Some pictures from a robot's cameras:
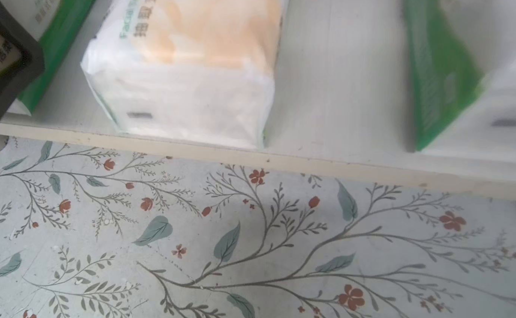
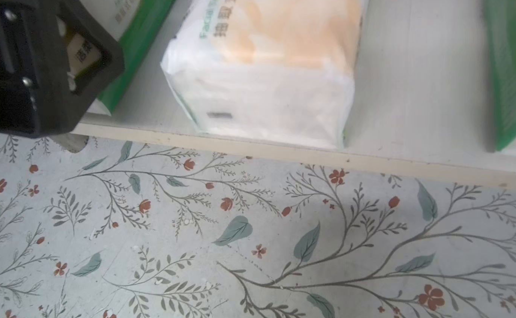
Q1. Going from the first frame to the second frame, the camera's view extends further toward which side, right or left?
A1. left

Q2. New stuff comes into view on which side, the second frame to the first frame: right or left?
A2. right

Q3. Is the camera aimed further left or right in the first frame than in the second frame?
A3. right

